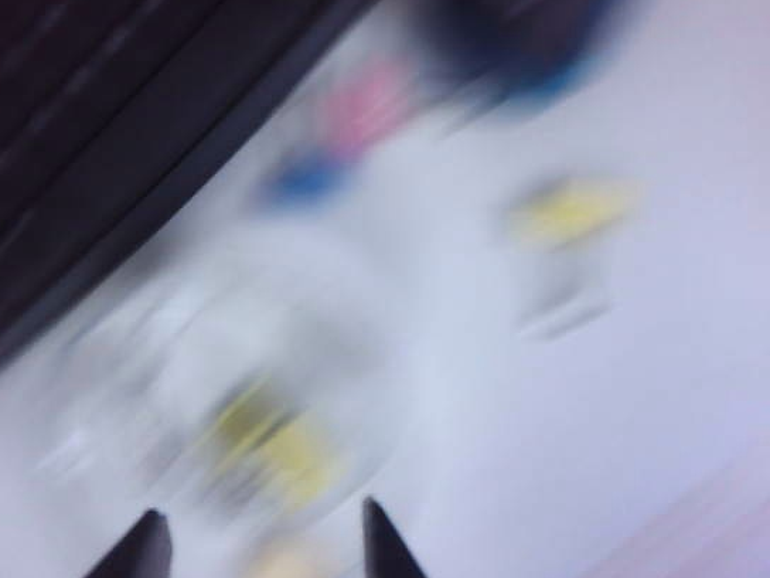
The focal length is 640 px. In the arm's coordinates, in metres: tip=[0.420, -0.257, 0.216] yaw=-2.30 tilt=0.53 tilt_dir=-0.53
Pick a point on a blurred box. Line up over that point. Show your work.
Blurred box: pixel (252, 421)
Where the gripper would land: (342, 379)
Offset right in the image ≈ -0.031 m
Offset up in the image ≈ -0.016 m
Image right, in the arm's axes = (cos(yaw), sin(yaw)) = (cos(-2.30), sin(-2.30)) = (-0.666, -0.746)
Image up, in the arm's axes = (-sin(yaw), cos(yaw)) = (0.746, -0.666)
Move = offset right × image right + offset up × image up = -0.031 × (-0.666, -0.746) + (-0.016) × (0.746, -0.666) = (0.009, 0.034) m
Target = tip + move = (0.420, -0.257) + (0.009, 0.034) = (0.429, -0.223) m
Length of the move = √(0.009² + 0.034²) = 0.035 m
Lined up before the move (within 0.02 m)? 0.035 ≥ 0.02, so no
